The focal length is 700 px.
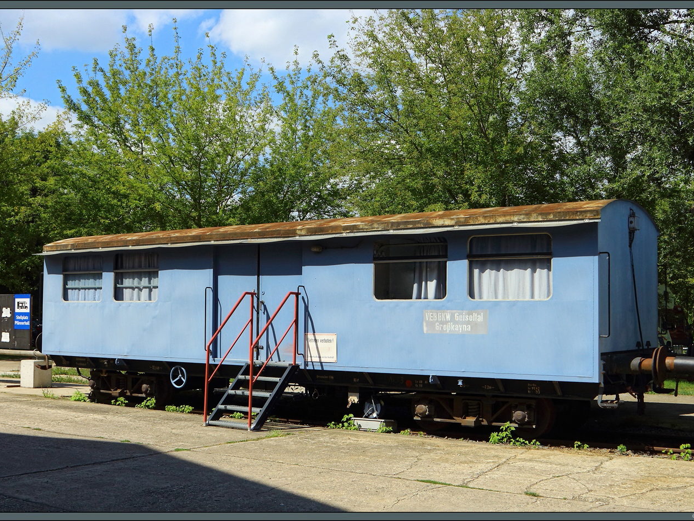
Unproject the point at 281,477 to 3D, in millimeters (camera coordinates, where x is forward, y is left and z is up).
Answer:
(7320, 683, -2262)

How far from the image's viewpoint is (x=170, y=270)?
41.4 ft

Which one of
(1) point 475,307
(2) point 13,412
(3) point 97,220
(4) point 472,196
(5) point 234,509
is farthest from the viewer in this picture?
(3) point 97,220

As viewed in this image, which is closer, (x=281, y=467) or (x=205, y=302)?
(x=281, y=467)

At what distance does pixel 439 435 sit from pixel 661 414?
456 cm

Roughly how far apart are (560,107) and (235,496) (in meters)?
14.8

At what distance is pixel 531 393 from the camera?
30.5ft

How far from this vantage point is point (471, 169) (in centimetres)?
1833

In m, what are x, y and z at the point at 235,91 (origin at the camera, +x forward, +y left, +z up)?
(22.68, 3.59, 5.45)

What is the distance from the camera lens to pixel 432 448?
915cm

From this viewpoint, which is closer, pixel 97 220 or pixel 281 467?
pixel 281 467

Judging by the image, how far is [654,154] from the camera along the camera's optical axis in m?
16.3

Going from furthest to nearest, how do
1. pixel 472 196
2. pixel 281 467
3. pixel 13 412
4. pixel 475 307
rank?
1. pixel 472 196
2. pixel 13 412
3. pixel 475 307
4. pixel 281 467

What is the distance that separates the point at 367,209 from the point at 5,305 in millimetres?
9643

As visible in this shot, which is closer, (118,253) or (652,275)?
(652,275)

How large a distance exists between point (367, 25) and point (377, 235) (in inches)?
514

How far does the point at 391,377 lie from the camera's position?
1038 centimetres

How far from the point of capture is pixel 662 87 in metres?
15.9

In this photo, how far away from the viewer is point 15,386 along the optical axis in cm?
1624

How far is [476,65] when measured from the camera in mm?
19416

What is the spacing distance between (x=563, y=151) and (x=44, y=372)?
561 inches

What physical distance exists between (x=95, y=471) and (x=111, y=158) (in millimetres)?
15959

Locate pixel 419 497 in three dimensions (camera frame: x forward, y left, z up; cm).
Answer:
(653, -67, -221)
